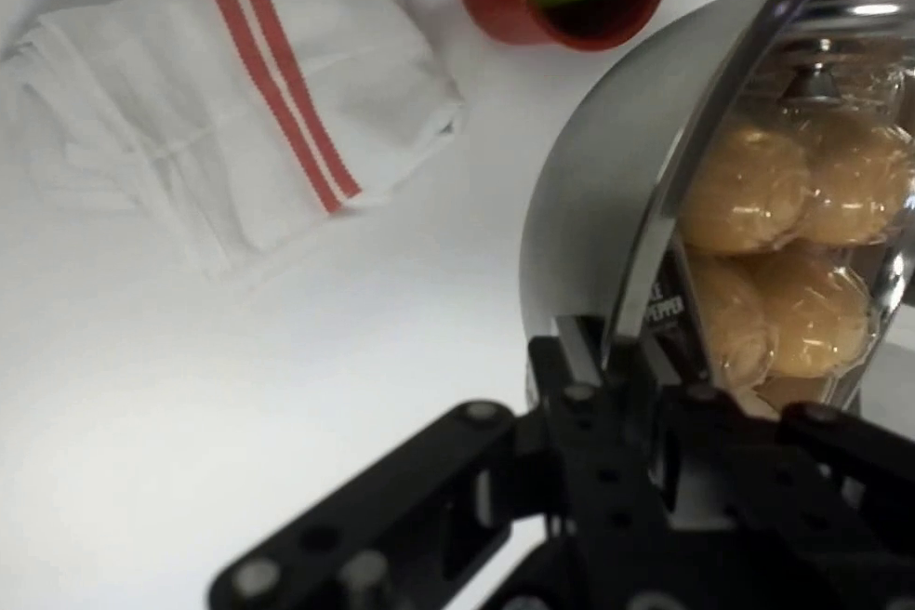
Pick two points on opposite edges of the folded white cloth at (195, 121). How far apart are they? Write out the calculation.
Real span ≈ 20.7 cm
Endpoints: (14, 148), (456, 83)
Apparent span = √((456 - 14)² + (148 - 83)²) = 447 px
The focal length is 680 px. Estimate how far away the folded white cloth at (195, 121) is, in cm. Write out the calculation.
Depth = focal length × real span / apparent span = 680 × 20.7 / 447 = 31.5 cm
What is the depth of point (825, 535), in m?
0.09
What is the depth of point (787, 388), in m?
0.22
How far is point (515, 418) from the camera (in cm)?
12.2
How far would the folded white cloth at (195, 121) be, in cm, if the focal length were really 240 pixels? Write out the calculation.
Depth = focal length × real span / apparent span = 240 × 20.7 / 447 = 11.1 cm
